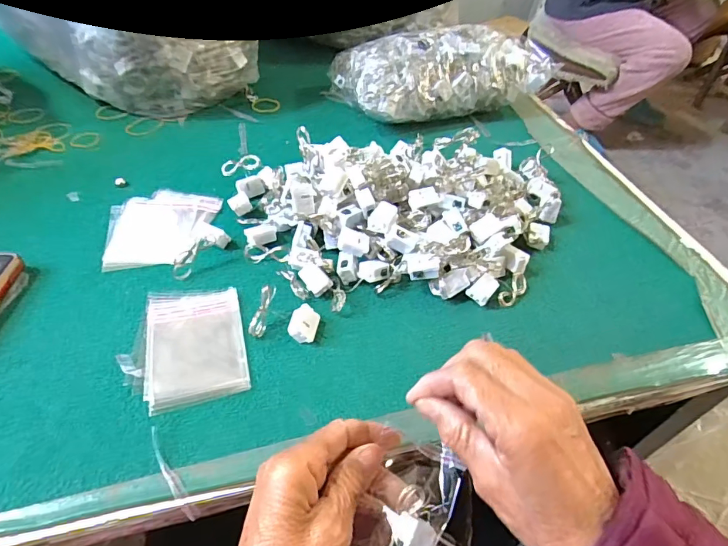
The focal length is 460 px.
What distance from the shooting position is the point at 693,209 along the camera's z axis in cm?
151.7

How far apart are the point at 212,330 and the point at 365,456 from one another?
16.7 cm

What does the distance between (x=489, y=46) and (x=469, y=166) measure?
0.817 feet

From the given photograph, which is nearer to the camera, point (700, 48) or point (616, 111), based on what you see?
point (616, 111)

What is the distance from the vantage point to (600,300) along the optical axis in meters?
0.42

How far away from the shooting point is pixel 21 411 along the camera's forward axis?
0.32 m

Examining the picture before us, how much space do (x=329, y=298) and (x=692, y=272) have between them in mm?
358

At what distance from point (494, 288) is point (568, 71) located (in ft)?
4.35

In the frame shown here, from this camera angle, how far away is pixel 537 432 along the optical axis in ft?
0.72

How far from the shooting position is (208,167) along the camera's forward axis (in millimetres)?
521

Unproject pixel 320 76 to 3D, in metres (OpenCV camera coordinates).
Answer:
(-0.064, -0.292, 0.682)

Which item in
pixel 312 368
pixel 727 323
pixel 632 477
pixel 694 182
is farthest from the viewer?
pixel 694 182

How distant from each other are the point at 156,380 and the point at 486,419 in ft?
0.78

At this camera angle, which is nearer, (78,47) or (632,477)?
(632,477)

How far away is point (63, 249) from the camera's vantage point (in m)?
0.42

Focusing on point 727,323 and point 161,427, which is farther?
point 727,323

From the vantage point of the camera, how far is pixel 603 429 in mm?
478

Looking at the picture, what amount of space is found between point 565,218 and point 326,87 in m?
0.38

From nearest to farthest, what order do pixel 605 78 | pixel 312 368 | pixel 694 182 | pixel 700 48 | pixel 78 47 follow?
pixel 312 368
pixel 78 47
pixel 605 78
pixel 694 182
pixel 700 48

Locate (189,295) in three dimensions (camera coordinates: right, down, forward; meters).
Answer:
(-0.149, 0.019, 0.391)

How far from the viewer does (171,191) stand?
48.6 cm

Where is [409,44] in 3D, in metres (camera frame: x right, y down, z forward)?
(0.058, -0.292, 0.585)

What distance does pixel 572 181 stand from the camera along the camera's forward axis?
0.54 meters
